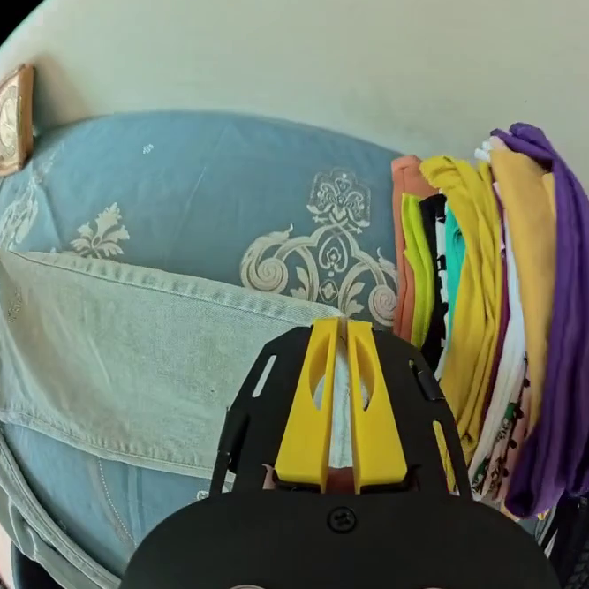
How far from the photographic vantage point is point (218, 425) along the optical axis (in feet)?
0.782

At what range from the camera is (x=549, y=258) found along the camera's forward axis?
10.9 cm

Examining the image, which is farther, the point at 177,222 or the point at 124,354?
the point at 177,222

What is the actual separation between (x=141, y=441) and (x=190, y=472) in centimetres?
6.7

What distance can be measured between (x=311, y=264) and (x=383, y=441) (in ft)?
0.870

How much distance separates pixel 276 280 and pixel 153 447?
245mm

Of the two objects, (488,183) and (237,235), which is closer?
(488,183)

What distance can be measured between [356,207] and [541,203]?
0.817ft

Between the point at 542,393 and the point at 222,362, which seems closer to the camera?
the point at 542,393

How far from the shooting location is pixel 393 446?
0.056 m

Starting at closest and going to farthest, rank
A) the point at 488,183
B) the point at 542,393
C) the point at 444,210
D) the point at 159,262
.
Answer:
the point at 542,393, the point at 488,183, the point at 444,210, the point at 159,262

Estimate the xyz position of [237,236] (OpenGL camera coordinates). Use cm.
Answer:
(-7.4, 7.6, -31.9)

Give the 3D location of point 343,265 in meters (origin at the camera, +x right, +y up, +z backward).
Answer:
(0.063, 0.038, -0.313)

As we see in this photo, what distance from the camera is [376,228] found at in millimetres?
336

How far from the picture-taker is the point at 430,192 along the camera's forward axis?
0.287 metres

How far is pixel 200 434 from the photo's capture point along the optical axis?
234mm

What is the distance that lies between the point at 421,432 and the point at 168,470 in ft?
0.956

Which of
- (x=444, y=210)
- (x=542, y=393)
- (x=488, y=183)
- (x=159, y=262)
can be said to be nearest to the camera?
(x=542, y=393)

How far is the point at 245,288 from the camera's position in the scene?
0.294 metres

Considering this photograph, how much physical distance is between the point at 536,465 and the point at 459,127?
0.501 m

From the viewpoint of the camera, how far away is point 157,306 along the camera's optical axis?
0.924 ft

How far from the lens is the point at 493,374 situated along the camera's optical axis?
13.3 centimetres

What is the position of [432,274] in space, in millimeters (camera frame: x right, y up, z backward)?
(146, 25, -236)
